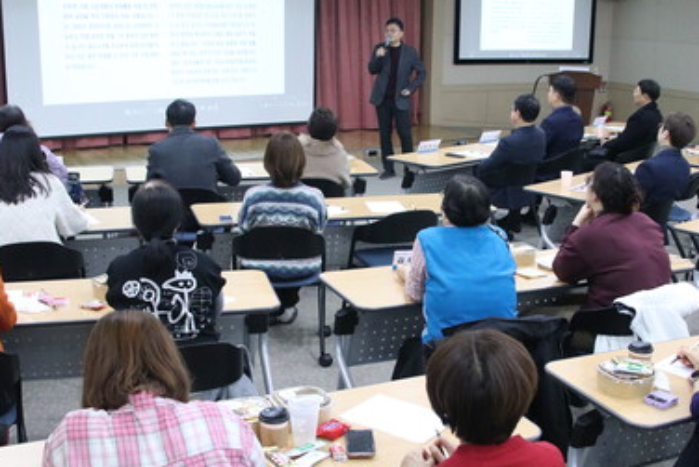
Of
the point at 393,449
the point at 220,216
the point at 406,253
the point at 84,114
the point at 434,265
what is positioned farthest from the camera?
the point at 84,114

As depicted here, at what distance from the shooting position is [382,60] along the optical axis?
909cm

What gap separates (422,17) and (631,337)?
869 cm

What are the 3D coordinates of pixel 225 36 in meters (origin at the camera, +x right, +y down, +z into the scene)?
(-1.28, -2.05, 9.66)

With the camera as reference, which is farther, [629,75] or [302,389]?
[629,75]

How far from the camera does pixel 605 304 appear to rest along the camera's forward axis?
146 inches

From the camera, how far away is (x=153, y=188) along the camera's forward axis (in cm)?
330

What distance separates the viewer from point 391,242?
4.94 metres

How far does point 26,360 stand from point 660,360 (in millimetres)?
2458

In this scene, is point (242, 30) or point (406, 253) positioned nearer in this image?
point (406, 253)

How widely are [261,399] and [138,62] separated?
729 centimetres

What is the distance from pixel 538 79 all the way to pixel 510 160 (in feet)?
20.1

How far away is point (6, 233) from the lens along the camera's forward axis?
4397 millimetres

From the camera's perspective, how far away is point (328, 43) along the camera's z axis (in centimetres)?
1093

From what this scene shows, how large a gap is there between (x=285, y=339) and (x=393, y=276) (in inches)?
49.5

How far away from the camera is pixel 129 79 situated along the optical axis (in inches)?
369

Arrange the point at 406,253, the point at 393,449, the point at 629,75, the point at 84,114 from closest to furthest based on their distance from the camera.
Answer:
the point at 393,449
the point at 406,253
the point at 84,114
the point at 629,75

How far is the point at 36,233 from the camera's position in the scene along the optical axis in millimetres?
4422

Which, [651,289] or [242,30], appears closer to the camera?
[651,289]

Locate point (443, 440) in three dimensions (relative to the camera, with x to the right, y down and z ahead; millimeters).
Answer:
(208, 457, 2022)

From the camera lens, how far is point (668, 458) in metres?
3.30

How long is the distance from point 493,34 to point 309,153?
6.70 meters

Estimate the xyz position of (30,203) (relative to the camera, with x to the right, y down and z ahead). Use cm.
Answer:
(-148, -14, 441)
